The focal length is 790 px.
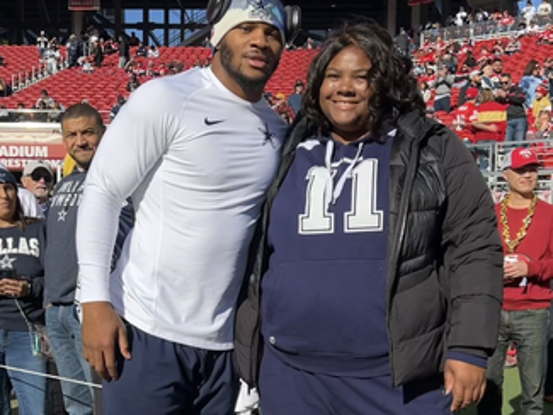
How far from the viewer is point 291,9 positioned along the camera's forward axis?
2646 mm

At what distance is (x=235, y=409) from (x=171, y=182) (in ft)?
2.53

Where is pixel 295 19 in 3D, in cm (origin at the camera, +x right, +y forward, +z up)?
(6, 260, 61)

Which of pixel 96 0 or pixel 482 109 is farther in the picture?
pixel 96 0

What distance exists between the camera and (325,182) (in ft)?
7.51

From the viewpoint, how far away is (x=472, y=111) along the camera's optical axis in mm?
12260

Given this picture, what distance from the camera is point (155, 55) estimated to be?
31.0m

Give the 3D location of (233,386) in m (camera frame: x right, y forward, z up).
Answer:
(-0.13, 2.50, -0.56)

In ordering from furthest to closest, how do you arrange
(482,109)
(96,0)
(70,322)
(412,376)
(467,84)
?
(96,0), (467,84), (482,109), (70,322), (412,376)

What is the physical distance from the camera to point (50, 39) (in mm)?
34963

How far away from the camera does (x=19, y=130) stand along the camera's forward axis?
20.5 m

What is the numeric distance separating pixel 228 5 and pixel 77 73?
27814 millimetres

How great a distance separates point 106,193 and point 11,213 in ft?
6.01

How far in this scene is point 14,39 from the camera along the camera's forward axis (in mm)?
38047

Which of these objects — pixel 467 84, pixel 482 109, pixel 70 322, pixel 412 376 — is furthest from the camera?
pixel 467 84

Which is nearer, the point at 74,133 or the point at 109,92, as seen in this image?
the point at 74,133

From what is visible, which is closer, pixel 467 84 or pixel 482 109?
pixel 482 109

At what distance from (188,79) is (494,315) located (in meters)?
1.11

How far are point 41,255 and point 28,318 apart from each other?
12.5 inches

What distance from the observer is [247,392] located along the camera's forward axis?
8.27 feet

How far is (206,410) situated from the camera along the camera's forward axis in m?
2.45

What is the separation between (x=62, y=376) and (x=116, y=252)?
1.50 m

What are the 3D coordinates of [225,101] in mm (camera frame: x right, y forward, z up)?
(-154, 2382, 319)
